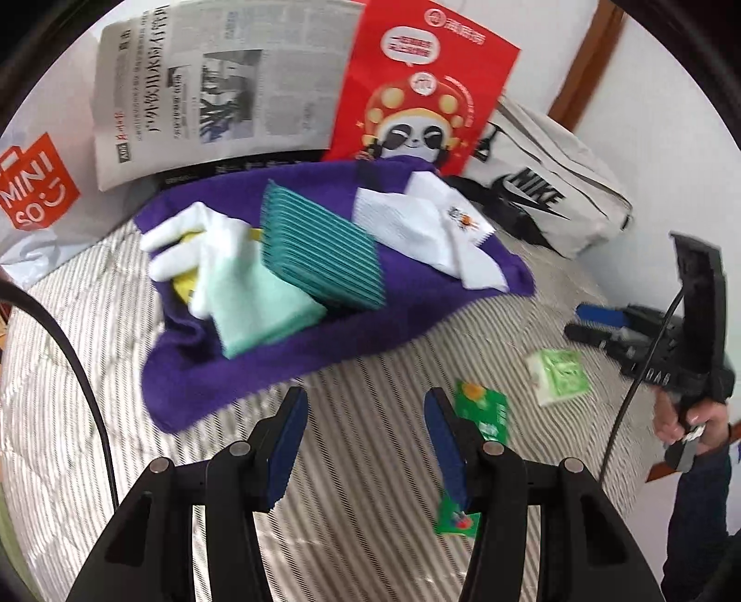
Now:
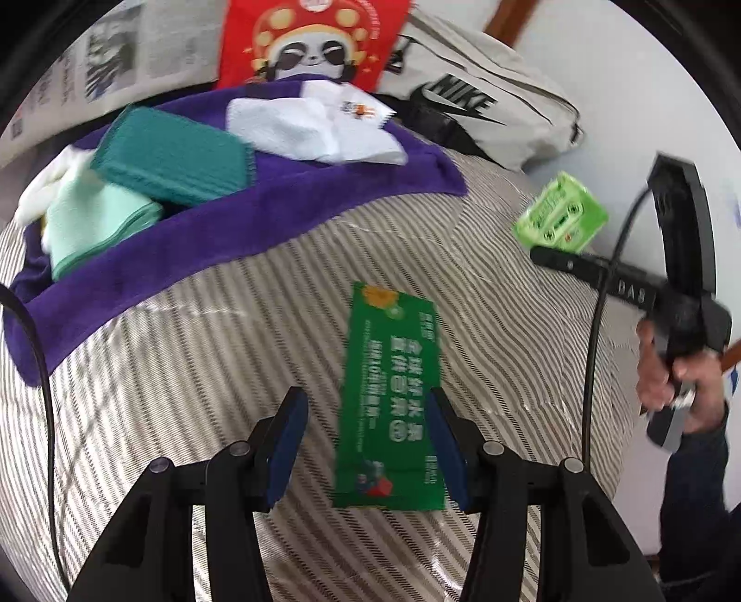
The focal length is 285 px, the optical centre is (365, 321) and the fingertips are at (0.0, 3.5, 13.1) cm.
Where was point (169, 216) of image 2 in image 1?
[333, 317]
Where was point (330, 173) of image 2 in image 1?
[449, 292]
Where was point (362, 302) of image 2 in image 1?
[462, 395]
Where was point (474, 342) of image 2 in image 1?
[530, 428]
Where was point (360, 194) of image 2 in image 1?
[463, 303]
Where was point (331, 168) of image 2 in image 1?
[449, 286]
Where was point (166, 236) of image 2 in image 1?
[335, 339]
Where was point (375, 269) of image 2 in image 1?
[470, 368]
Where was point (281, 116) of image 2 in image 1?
[403, 218]
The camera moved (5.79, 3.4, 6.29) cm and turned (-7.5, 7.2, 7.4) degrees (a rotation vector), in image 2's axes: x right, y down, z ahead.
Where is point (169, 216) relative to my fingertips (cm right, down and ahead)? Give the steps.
Same point in image 1: (333, 317)
Lens distortion: too large to triangulate
Depth by eye ≈ 12.4 cm
Right of the camera ≈ -11.0 cm
Down from the camera ≈ -5.9 cm
From the fingertips = (right, down, depth) - fingertips = (-11.0, -5.9, 12.4) - (0.0, 3.5, 13.1) = (-11.0, -9.4, -0.7) cm
If I closed now, would that point be between the fingertips? no
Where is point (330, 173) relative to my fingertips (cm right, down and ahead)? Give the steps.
Same point in image 1: (449, 292)
Lens distortion: too large to triangulate
Depth by eye ≈ 16.0 cm
Right of the camera ≈ -2.2 cm
Down from the camera ≈ -9.2 cm
From the fingertips = (right, down, depth) - fingertips = (-2.2, -9.2, 16.0) - (0.0, 3.5, 13.1) = (-2.2, -12.7, 2.9) cm
If I closed now, would that point be between the fingertips? no
